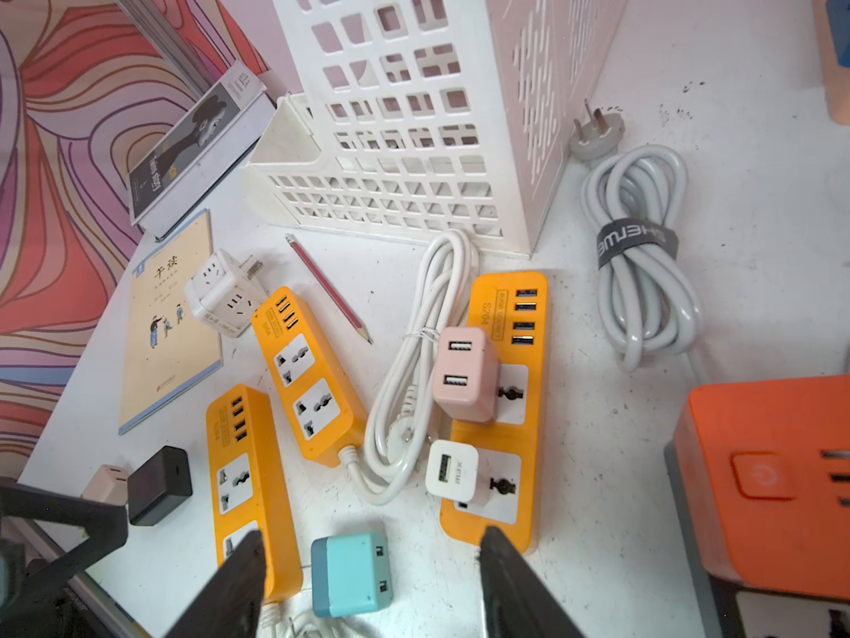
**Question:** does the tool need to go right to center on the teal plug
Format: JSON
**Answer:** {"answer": false}

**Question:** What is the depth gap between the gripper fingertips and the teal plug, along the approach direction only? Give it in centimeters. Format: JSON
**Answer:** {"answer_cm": 8.9}

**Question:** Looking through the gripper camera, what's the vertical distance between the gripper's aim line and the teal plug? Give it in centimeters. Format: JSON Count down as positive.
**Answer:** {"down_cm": 13.5}

